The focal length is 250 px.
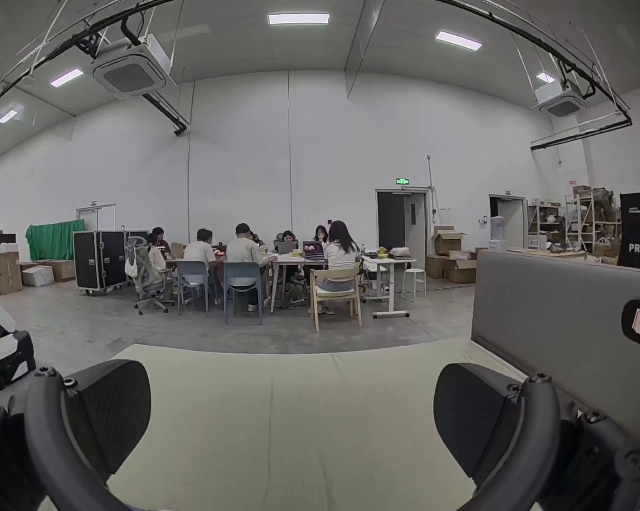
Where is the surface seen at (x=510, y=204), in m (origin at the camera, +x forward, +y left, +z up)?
(6.977, -6.447, 1.603)

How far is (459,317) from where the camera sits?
2.98 metres

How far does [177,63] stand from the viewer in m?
4.33

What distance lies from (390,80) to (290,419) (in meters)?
7.64

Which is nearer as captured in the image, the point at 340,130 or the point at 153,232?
the point at 153,232

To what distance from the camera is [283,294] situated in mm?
4234

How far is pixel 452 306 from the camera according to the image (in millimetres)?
3480

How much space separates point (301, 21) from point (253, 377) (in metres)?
5.81

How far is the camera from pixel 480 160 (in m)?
6.26

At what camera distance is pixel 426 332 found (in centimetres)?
265.8

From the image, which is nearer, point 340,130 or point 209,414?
point 209,414

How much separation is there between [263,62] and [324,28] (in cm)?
188.8

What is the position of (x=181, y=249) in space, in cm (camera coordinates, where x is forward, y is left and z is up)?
(391.0, 235.6, 8.4)

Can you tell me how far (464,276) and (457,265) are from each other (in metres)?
0.30

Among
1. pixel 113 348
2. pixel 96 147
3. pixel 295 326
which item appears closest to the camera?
pixel 113 348

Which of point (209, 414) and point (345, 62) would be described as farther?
point (345, 62)

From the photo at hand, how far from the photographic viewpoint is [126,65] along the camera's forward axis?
1.87m

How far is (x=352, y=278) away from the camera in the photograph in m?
2.92

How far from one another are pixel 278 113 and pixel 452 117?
16.174 feet

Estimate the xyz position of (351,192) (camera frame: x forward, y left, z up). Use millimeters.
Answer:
(5956, -765, 1508)

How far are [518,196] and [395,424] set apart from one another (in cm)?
885.1

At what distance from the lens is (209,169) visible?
218.36 inches

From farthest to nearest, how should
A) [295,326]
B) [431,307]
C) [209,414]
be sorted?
1. [431,307]
2. [295,326]
3. [209,414]
